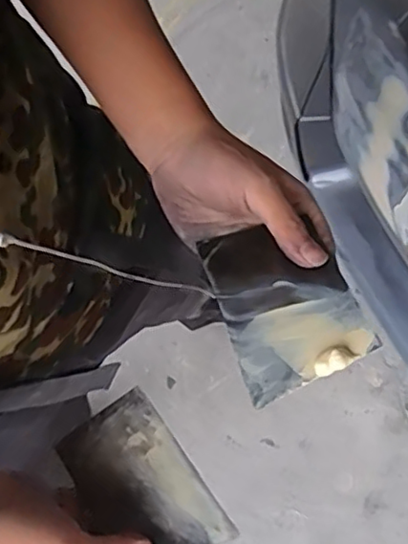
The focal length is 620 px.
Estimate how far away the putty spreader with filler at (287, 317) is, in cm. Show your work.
Edge pixels: (257, 227), (315, 379)
Real span ≈ 9.6 cm
Span in pixels = √((315 - 257)² + (379 - 227)²) = 163 px
Distance from the camera = focal length · real span / span in pixels = 620 · 9.6 / 163 = 36.5 cm
